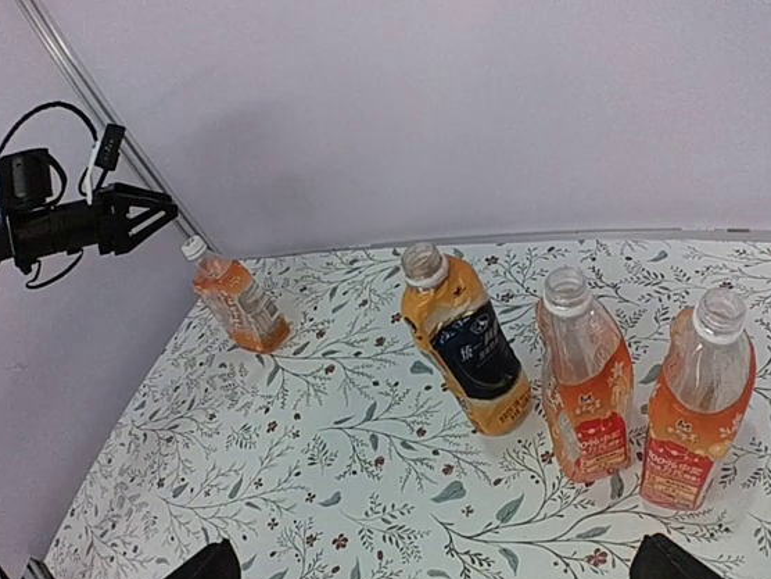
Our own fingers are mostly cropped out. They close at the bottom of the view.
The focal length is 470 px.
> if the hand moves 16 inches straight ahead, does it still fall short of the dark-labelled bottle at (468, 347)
no
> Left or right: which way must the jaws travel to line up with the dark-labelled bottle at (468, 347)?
right
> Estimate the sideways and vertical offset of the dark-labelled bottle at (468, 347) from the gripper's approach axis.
1.1 inches to the right; 3.1 inches down
